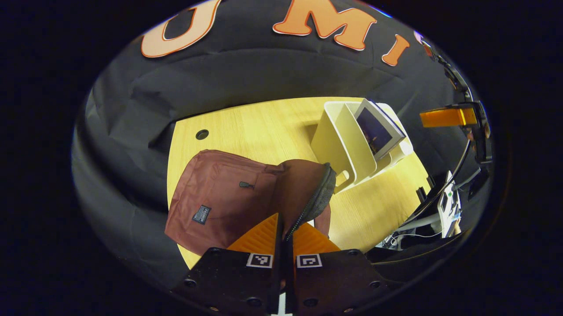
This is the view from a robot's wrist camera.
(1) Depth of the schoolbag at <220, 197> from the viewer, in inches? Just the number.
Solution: 11.5
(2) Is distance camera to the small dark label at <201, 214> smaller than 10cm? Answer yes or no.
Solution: No.
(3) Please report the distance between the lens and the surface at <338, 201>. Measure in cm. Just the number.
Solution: 40.9
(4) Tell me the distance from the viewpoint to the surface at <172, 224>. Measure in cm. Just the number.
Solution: 21.2
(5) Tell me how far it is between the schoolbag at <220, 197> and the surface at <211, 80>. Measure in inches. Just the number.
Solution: 17.7
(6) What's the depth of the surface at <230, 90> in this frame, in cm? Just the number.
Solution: 46.9
